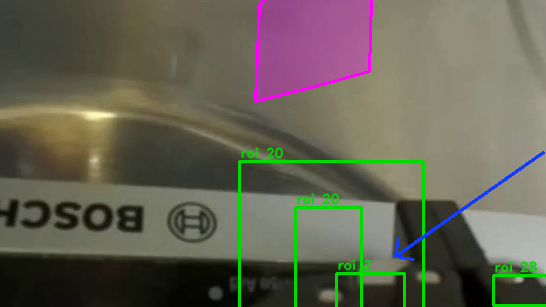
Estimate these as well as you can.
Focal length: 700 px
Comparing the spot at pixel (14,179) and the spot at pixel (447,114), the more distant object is the spot at pixel (447,114).
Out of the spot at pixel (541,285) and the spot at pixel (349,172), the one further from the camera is the spot at pixel (349,172).
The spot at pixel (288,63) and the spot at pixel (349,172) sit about 0.058 meters from each other.
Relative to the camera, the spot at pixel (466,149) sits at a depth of 0.241 meters.
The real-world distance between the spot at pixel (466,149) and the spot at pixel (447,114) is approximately 0.018 meters.
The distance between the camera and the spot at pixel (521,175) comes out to 0.237 meters.
